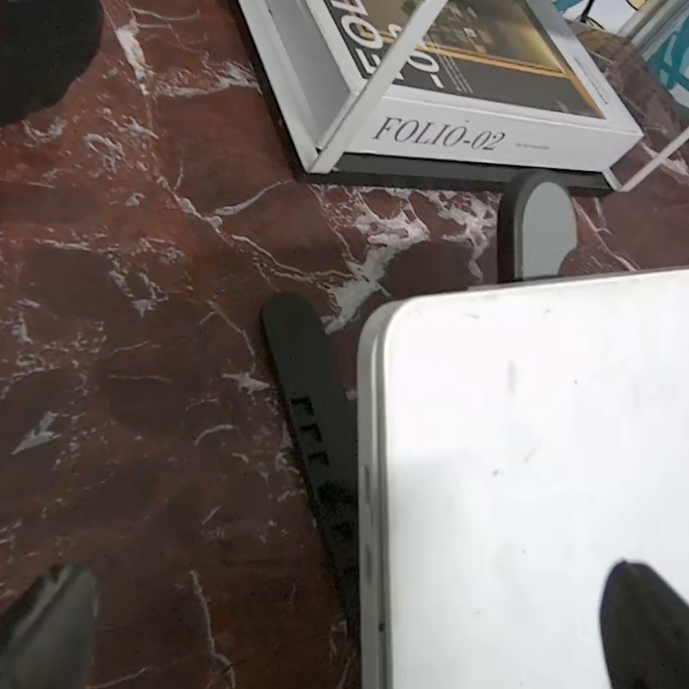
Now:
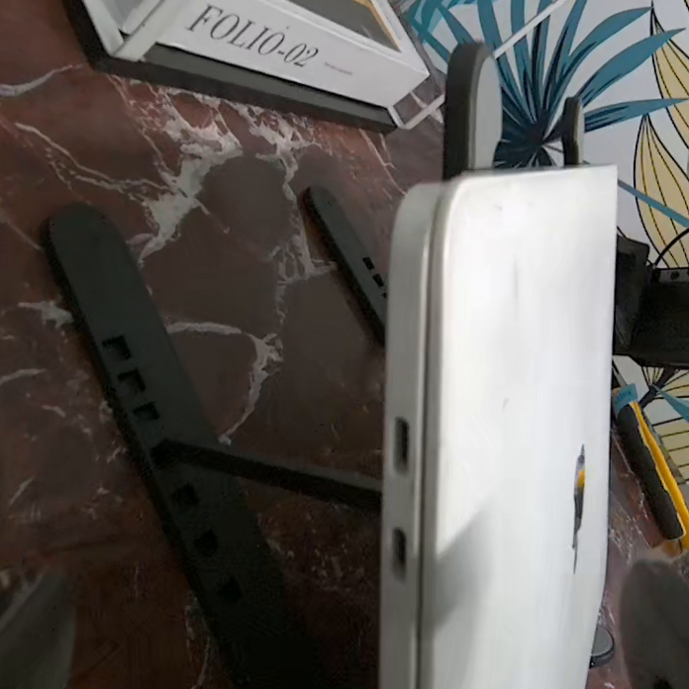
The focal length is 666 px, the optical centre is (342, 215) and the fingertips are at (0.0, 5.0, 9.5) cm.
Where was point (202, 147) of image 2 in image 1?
[389, 235]
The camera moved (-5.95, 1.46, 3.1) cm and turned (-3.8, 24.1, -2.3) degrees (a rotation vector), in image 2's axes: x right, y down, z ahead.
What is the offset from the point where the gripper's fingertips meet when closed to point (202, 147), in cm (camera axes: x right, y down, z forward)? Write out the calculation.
Match in image 1: (389, 235)
Lens distortion: small
With the camera's turn undone = (389, 235) rotated by (3.8, -24.1, 2.3) degrees = (99, 186)
Disparity in x = 99 - 202 = -103 px
Pixels from centre = 99 - 342 = -243 px
Depth = (focal length * move right - pixels from centre * move ahead) / disparity = (666 * (-5.95) - (-243) * 3.1) / (-103) = (-3962.7 - (-753.3)) / (-103) = -3209.4 / (-103) = 31.2 cm
Right of the camera ≈ -6.6 cm
Down from the camera ≈ -3.0 cm
Offset = (right, down, depth) - fingertips = (-6.6, -3.0, 31.2) - (0.0, 5.0, 9.5) = (-6.6, -8.0, 21.7) cm
Between the fingers? no
